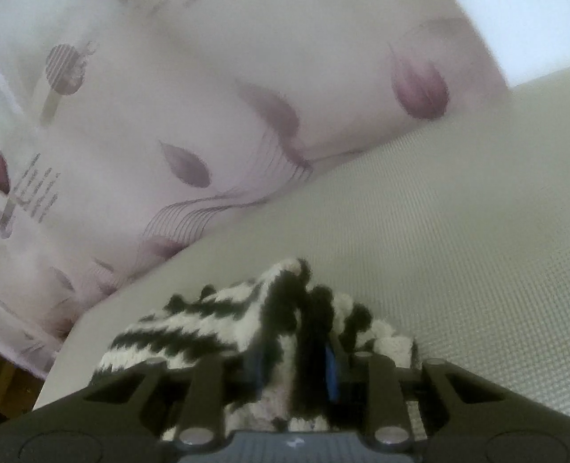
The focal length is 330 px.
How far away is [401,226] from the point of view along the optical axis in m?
0.24

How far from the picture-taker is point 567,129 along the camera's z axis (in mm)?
186

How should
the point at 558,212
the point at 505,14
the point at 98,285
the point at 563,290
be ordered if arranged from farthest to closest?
the point at 98,285 → the point at 505,14 → the point at 558,212 → the point at 563,290

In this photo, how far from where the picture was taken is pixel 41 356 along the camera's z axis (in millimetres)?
935

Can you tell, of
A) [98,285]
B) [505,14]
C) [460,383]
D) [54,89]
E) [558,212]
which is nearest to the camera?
[460,383]

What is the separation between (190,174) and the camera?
0.43 m

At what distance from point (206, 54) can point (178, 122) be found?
11.2 centimetres

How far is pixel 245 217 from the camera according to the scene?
1.440ft

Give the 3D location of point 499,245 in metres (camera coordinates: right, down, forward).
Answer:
(0.129, 0.006, 0.170)

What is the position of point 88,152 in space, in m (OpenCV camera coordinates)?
(-0.286, -0.121, 0.415)

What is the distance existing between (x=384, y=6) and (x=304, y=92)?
122 millimetres

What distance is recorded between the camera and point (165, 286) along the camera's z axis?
1.491ft

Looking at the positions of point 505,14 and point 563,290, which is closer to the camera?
point 563,290

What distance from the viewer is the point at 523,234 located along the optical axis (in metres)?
0.16

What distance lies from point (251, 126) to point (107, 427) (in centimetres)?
36.0

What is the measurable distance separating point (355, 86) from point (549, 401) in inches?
12.21

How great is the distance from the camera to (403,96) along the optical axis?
1.027 ft

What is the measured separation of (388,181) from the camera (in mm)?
293

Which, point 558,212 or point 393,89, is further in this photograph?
point 393,89

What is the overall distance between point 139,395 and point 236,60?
30.4 cm

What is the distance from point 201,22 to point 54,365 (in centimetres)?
82.0

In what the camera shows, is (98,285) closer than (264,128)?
No

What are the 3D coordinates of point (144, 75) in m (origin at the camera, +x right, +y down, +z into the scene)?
(-0.167, -0.189, 0.341)
